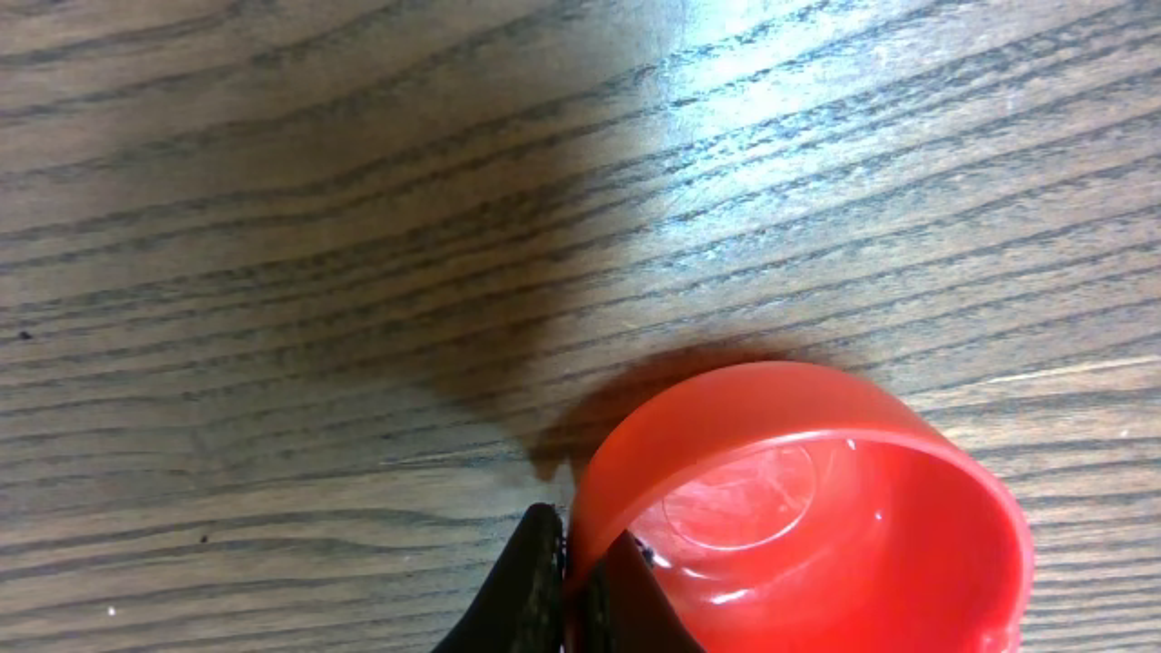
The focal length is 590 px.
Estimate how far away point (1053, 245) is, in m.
0.095
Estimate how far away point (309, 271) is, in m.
0.094
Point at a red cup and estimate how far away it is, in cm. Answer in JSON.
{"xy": [837, 536], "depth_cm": 10.3}
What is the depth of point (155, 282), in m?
0.094
